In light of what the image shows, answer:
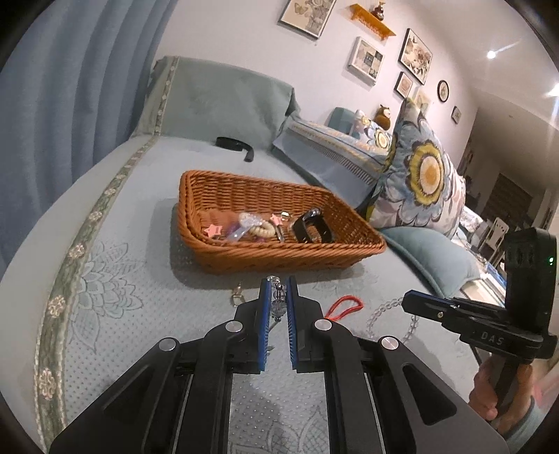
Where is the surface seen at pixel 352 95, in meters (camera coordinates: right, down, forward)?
(0.547, -1.016, 1.313)

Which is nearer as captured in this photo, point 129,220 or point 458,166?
point 129,220

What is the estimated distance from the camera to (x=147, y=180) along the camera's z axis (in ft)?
1.241

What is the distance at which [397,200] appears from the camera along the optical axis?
48.9 centimetres

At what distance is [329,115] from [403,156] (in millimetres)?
1107

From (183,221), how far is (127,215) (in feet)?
0.511

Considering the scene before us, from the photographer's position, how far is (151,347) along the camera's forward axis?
0.441ft

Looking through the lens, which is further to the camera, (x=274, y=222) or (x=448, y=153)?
(x=448, y=153)

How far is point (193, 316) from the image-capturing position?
177mm

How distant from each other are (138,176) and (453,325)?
556 millimetres

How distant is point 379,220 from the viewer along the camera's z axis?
1.704ft

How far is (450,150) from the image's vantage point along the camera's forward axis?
2.111 m

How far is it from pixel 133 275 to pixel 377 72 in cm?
191.0

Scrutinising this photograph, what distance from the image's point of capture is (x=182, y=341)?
15.1 cm

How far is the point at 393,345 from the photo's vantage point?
61mm

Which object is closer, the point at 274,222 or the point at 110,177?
the point at 274,222

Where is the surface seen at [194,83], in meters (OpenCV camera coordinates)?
(-0.423, -0.735, 0.826)

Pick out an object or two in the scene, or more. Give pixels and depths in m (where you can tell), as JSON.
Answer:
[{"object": "black strap", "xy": [233, 144], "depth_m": 0.937}, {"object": "floral pillow", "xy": [419, 182], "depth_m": 0.464}, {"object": "crystal bead chain", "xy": [278, 305]}, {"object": "wicker basket", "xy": [280, 260]}]
